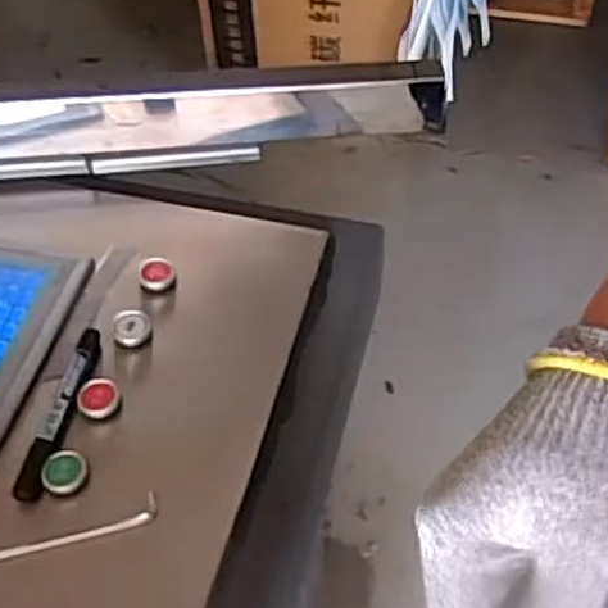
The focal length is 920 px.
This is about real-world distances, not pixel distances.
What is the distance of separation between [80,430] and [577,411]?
0.448 m

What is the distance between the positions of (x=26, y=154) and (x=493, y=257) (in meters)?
1.076

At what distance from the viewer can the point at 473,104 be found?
1.945 metres

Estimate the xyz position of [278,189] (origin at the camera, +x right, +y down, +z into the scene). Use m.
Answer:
(-0.046, -0.218, 1.753)

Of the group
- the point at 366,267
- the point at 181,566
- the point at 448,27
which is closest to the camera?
the point at 181,566

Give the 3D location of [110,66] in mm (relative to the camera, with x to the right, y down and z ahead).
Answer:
(-417, -519, 2047)

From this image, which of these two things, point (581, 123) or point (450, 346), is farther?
point (581, 123)

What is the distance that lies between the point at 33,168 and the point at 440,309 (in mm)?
940

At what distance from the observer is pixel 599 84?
2.012m

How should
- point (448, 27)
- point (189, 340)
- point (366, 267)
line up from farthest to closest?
point (448, 27)
point (366, 267)
point (189, 340)

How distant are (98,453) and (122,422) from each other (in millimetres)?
31

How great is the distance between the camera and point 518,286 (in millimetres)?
1654

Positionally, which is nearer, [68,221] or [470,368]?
[68,221]

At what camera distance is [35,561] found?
61.0 centimetres

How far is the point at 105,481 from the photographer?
638 millimetres

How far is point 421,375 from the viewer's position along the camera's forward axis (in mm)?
1519

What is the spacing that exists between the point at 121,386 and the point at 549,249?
1.206m

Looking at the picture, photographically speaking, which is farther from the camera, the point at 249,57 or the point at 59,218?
the point at 249,57

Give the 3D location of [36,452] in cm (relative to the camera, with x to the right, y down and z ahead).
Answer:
(-18.0, 10.0, 64.6)

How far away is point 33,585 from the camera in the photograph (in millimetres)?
601

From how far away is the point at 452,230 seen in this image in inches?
68.83

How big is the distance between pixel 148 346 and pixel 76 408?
0.244 feet

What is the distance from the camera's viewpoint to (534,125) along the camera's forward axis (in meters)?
1.924
